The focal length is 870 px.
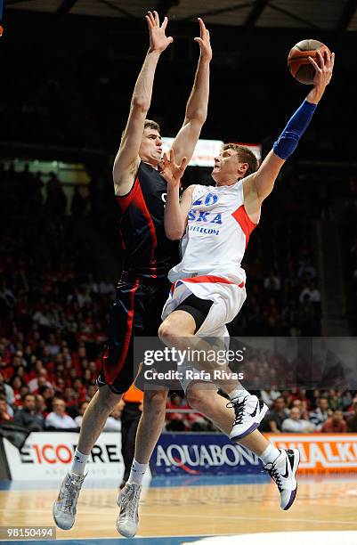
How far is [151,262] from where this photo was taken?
7043 millimetres

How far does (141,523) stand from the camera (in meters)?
9.27

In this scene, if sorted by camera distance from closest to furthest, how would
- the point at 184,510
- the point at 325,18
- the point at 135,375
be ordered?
the point at 135,375, the point at 184,510, the point at 325,18

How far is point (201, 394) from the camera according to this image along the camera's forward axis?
644cm

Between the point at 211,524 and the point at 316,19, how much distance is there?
50.8ft

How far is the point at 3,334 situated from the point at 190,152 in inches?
487

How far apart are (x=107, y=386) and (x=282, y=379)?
1096 centimetres

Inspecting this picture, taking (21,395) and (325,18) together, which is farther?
(325,18)

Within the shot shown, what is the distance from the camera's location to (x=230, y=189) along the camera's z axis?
275 inches

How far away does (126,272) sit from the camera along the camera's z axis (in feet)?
23.2

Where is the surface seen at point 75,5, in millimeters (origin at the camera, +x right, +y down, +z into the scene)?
(-2472, -6383, 20906)

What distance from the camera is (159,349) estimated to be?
684cm

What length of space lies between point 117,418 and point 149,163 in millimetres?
8664

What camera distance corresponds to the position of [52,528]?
7336mm

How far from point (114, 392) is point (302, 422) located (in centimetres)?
1011

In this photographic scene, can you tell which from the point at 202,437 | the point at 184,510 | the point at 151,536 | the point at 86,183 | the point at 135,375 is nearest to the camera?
the point at 135,375

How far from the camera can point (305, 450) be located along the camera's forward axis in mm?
15891

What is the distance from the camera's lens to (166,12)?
20625mm

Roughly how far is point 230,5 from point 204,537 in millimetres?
15606

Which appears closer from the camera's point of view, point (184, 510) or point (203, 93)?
point (203, 93)

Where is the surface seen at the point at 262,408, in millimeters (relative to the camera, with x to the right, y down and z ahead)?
(625, 1014, 6520)

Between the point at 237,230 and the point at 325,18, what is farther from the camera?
the point at 325,18

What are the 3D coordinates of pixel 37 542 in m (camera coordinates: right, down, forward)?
(-1.19, 2.29, 7.40)
